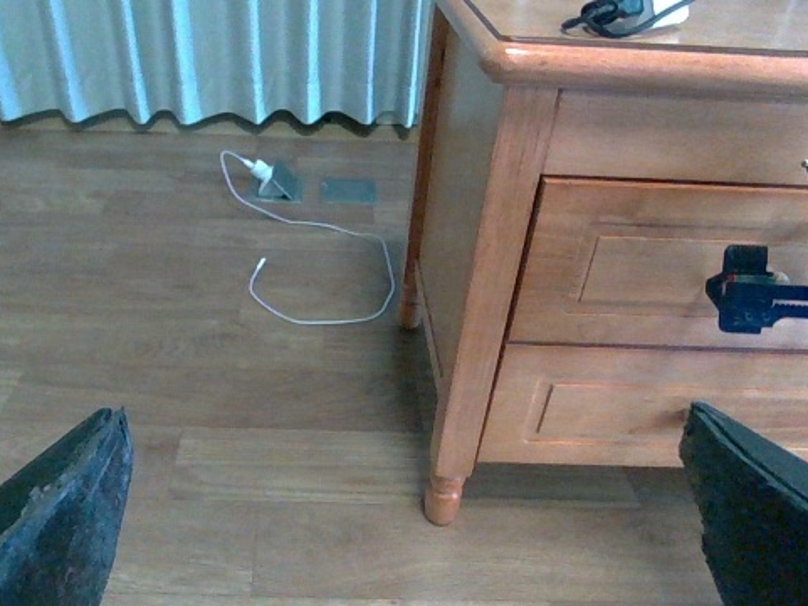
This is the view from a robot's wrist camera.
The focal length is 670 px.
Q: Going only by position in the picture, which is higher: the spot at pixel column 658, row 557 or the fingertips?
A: The fingertips.
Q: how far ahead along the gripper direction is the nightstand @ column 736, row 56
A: 363 mm.
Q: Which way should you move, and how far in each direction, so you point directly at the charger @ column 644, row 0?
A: 193 mm to the right and 24 mm up.
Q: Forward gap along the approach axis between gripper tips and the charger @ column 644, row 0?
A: 387 mm.
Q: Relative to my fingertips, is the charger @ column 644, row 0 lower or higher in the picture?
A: Higher.
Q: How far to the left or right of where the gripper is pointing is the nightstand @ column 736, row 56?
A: 249 mm to the right.
